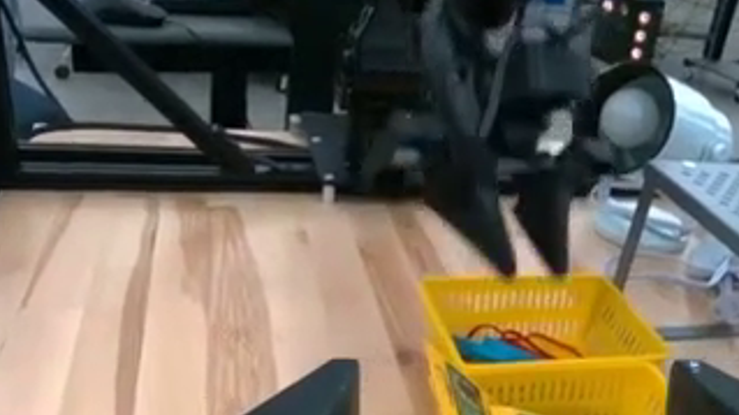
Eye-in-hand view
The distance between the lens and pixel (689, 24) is five hundred thirty-nine centimetres.
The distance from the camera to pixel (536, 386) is forty-six centimetres.
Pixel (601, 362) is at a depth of forty-six centimetres.
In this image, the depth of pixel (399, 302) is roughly sixty-two centimetres.
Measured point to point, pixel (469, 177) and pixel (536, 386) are fourteen centimetres apart.
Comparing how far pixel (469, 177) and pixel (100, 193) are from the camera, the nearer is pixel (469, 177).
